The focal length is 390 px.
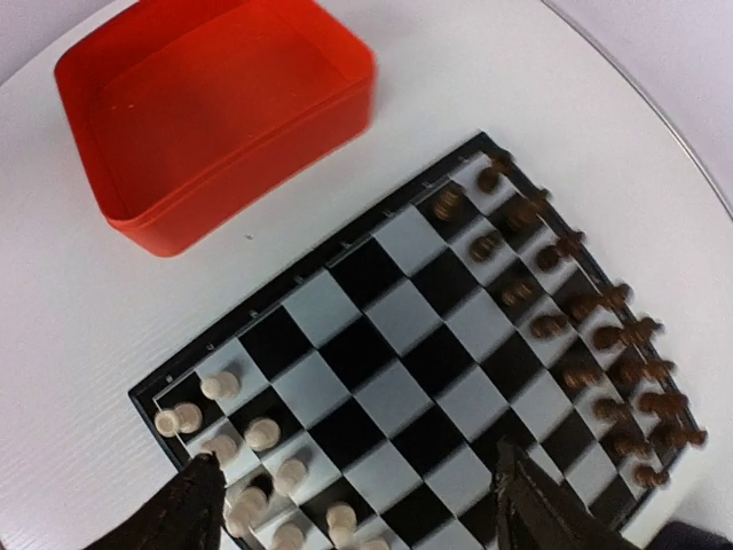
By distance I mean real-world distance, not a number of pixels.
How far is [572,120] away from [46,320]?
0.43 m

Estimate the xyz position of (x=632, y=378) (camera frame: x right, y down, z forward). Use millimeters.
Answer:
(174, 65, 202)

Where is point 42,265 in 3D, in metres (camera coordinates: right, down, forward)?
(-0.235, -0.008, 0.229)

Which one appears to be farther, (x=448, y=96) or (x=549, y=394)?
(x=448, y=96)

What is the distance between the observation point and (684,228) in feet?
0.85

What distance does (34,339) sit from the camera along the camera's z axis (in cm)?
21.6

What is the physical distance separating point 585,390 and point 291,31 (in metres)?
0.34

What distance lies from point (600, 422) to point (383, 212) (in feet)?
0.63

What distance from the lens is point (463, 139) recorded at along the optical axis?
0.26 meters

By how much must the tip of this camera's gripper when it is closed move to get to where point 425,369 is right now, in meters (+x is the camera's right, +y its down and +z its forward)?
(0.037, -0.001, 0.116)

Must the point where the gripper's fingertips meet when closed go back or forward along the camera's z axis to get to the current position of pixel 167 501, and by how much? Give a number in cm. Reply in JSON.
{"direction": "back", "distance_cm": 2.7}

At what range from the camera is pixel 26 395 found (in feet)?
0.68

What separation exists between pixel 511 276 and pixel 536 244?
2.9cm

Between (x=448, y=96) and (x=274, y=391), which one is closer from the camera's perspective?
(x=274, y=391)

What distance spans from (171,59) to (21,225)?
18.5 centimetres

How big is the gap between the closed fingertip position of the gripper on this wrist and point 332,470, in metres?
0.12

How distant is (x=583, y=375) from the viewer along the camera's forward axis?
196 mm

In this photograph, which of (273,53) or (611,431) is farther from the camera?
(273,53)

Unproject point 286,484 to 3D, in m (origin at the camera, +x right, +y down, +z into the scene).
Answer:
(-0.039, 0.113, 0.192)

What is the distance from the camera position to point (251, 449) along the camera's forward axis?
0.642 feet

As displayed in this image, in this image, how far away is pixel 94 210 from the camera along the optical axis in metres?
0.24

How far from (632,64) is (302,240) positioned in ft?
1.29

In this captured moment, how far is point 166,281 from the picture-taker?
0.23 metres

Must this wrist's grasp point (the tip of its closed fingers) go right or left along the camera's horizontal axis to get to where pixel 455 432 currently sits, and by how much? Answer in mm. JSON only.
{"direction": "right", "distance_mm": 54}

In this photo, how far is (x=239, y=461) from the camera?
19.4 cm
